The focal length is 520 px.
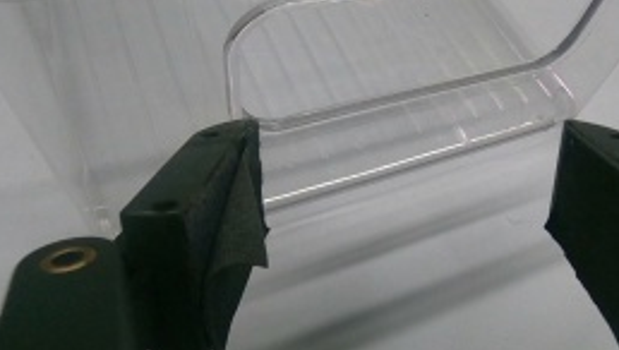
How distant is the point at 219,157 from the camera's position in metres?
0.085

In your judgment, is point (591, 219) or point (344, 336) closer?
point (591, 219)

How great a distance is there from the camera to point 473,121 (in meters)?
0.164

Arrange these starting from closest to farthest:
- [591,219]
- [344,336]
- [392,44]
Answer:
[591,219], [344,336], [392,44]

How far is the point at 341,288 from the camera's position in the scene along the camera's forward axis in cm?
13.1

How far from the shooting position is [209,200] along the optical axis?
7.8cm

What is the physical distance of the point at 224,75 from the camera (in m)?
0.095

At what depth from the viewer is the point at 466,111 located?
0.166 metres

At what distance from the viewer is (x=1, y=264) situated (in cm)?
12.9

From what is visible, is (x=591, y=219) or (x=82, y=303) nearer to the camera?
(x=82, y=303)

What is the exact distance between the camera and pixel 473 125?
163mm

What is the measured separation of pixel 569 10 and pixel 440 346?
0.154 meters

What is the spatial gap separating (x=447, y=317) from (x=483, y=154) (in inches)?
2.18

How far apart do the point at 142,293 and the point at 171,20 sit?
4.0 centimetres

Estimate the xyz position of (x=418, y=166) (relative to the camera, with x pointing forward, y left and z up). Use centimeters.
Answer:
(15.3, -3.3, 0.2)

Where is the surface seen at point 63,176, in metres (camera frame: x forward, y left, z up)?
(0.114, 0.050, 0.000)

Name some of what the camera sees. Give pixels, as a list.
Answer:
- clear plastic bin [356, 49]

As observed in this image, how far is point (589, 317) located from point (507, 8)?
0.125 m
